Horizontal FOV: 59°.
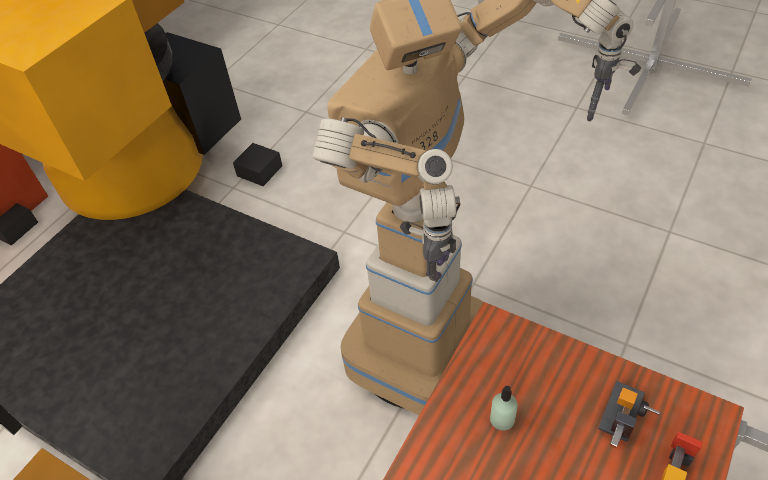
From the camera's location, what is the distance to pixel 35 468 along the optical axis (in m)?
1.799

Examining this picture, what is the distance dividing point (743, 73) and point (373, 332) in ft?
9.486

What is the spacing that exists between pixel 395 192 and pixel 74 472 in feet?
3.710

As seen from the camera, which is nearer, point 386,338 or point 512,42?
point 386,338

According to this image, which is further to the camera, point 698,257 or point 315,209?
point 315,209

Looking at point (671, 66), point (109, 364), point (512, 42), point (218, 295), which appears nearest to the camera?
point (109, 364)

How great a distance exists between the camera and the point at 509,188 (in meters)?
3.468

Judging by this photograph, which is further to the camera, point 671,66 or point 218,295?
point 671,66

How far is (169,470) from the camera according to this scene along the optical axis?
248.0cm

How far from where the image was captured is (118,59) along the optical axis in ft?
8.551

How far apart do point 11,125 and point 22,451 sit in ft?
4.256

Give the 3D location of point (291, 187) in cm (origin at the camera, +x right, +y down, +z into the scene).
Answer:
(-49.1, -27.9, 357.3)

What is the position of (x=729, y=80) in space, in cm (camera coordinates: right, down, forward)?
(196.3, -90.6, 382.5)

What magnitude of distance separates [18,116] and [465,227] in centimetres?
198.5

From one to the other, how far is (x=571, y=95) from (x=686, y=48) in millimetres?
871

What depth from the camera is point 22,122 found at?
2.575 meters

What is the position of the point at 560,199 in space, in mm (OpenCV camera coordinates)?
(890, -204, 3397)

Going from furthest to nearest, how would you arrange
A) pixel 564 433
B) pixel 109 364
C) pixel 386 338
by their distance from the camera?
1. pixel 109 364
2. pixel 386 338
3. pixel 564 433

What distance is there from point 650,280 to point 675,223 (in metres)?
0.391

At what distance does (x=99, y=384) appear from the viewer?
2733 millimetres

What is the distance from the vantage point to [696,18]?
171.18 inches

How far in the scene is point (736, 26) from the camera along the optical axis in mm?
4264

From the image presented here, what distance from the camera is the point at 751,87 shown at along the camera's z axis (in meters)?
3.869
